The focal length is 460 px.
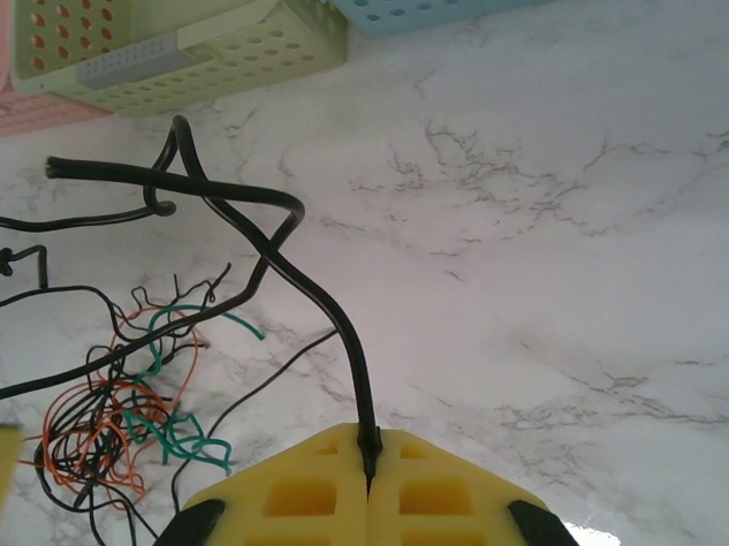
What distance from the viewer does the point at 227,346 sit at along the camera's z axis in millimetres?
316

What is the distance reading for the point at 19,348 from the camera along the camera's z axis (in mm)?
421

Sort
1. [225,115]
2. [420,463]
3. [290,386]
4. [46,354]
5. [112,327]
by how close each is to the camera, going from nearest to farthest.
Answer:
[420,463], [290,386], [225,115], [112,327], [46,354]

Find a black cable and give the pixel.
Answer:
(340,323)

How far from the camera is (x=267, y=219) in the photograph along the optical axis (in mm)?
305

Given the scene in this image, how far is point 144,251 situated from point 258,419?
6.36 inches

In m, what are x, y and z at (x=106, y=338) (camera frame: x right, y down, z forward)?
(-0.211, 0.053, 0.370)

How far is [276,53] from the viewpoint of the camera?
26.2 cm

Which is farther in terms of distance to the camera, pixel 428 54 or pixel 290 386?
pixel 290 386

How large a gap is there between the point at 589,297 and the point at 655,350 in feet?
0.122

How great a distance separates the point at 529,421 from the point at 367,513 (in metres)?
0.194

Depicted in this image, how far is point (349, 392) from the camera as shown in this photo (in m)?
0.275

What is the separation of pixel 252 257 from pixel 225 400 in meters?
0.102

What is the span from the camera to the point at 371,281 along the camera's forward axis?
10.69 inches

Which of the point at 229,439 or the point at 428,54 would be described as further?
the point at 229,439

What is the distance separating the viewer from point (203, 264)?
1.078 ft

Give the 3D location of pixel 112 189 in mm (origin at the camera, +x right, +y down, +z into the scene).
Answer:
(-208, -69, 374)

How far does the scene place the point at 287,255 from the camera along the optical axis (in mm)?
297
